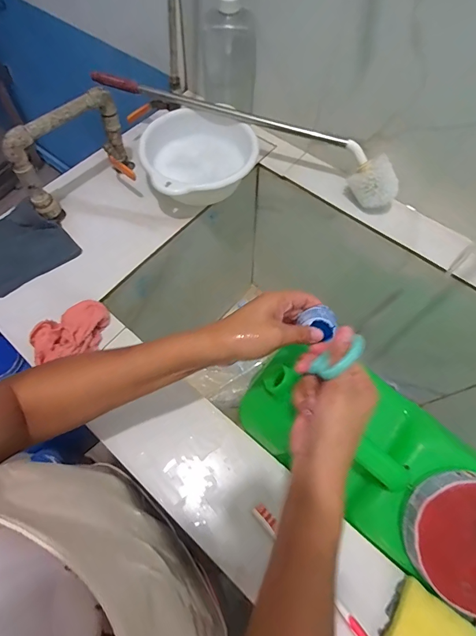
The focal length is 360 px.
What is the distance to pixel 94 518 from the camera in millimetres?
282

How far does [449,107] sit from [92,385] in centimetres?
62.1

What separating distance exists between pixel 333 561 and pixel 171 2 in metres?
0.71

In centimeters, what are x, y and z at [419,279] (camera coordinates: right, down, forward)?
(30.6, -7.0, 64.2)

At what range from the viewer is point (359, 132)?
0.61 meters

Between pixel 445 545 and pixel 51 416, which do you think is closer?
pixel 51 416

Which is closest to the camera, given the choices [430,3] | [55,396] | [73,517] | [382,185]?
[73,517]

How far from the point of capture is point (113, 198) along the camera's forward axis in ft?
2.09

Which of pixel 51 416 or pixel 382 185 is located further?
pixel 382 185

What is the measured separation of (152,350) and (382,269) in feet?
1.65

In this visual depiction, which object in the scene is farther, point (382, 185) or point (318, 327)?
point (382, 185)

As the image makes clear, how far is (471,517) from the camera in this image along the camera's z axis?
388mm

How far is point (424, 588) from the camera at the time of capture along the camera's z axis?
0.42 metres

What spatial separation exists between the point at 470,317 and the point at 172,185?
54.7cm

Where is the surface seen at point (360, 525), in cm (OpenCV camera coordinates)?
(13.5, 23.1, 44.6)

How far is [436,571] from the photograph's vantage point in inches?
15.43

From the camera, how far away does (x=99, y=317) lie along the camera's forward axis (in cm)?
51.3

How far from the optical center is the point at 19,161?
48.7cm

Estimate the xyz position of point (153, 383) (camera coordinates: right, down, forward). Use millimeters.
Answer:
(-85, 62, 360)

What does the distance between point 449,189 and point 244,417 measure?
0.49m

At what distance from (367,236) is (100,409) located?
538mm

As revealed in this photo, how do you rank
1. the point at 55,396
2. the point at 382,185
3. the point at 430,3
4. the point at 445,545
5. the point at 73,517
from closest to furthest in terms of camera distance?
the point at 73,517 → the point at 55,396 → the point at 445,545 → the point at 430,3 → the point at 382,185

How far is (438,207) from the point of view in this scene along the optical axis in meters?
0.62
